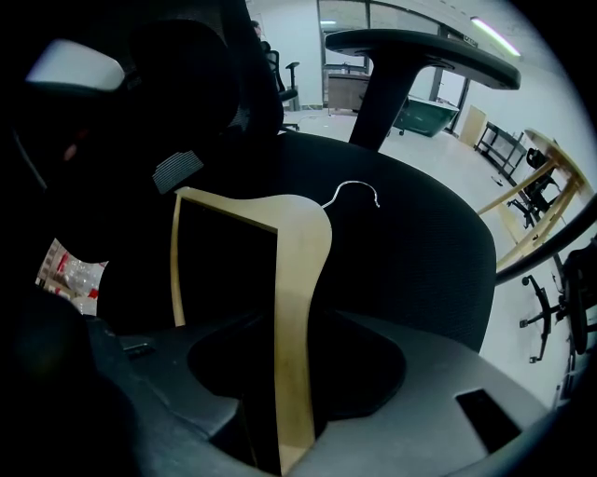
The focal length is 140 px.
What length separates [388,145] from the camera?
1917 mm
